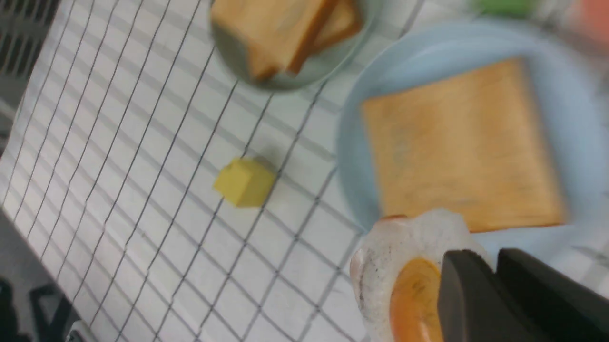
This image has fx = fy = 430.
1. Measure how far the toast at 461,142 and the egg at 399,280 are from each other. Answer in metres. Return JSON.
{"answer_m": 0.17}
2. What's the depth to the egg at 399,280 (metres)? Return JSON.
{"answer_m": 0.15}
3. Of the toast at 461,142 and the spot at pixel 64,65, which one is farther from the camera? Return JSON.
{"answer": "spot at pixel 64,65"}
